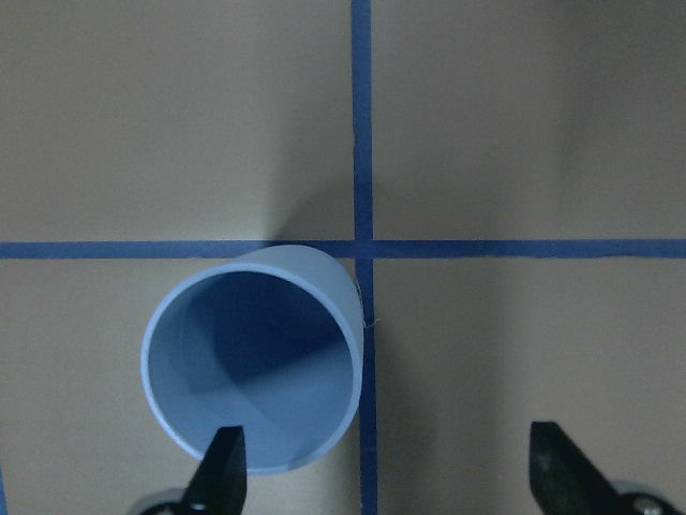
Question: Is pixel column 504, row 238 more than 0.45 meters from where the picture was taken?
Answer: no

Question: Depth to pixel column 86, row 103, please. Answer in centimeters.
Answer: approximately 26.9 centimeters

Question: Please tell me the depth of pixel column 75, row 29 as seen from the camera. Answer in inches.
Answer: approximately 10.3 inches

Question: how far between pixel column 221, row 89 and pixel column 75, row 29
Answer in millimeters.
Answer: approximately 85 millimeters

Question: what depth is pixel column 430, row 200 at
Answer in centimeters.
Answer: approximately 26.0 centimeters

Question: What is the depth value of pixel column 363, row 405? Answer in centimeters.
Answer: approximately 28.5 centimeters

